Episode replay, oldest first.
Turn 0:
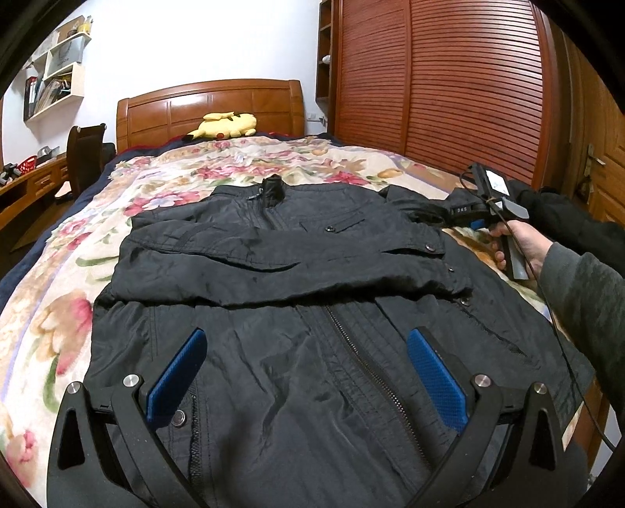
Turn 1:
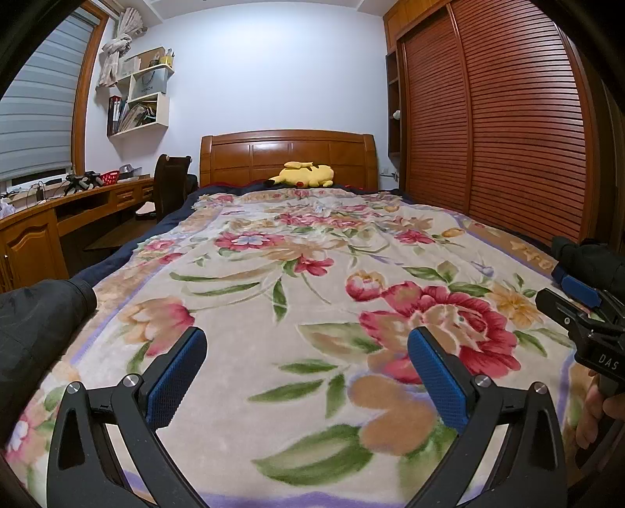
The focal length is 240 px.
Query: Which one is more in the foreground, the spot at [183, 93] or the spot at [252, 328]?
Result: The spot at [252, 328].
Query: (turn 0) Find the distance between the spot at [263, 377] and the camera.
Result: 16.9cm.
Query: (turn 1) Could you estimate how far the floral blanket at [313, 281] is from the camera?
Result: 44.8cm.
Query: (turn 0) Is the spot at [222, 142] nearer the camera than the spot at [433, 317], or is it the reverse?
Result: The spot at [433, 317].
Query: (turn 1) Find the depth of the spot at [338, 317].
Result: 34.6cm.
